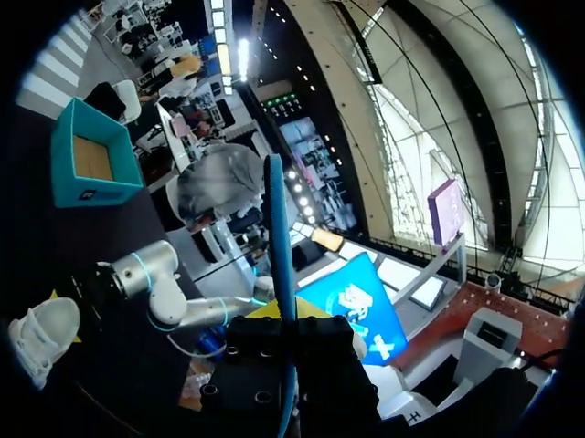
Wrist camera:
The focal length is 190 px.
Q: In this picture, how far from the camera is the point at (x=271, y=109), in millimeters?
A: 5476 mm
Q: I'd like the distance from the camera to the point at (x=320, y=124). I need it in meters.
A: 5.837 m
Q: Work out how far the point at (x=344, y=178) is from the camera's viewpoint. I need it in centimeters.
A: 600.6 cm
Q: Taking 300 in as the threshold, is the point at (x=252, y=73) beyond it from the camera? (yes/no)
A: no
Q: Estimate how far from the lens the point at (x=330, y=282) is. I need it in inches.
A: 52.7 in
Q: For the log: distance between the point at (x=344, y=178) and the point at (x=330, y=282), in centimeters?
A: 524.6 cm
